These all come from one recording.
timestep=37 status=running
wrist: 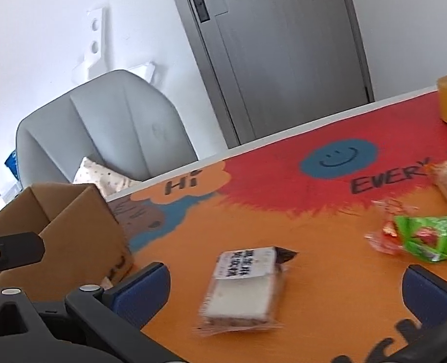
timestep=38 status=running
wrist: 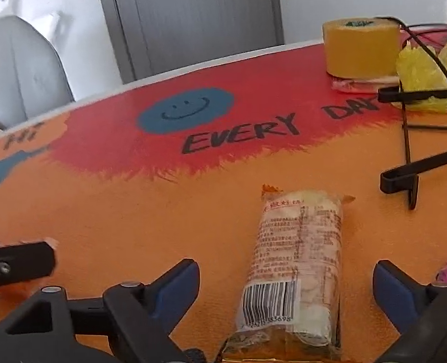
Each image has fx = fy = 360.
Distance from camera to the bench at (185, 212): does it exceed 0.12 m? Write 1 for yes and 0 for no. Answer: 1
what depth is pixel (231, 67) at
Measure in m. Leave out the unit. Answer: 0.428
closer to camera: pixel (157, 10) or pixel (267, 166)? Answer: pixel (267, 166)
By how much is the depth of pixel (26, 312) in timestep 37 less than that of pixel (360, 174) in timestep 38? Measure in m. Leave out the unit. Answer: 0.143
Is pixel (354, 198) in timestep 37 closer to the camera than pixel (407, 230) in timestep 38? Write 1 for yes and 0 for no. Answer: 0
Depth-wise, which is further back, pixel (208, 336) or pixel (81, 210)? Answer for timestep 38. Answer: pixel (81, 210)
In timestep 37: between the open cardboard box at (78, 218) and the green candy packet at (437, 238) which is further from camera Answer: open cardboard box
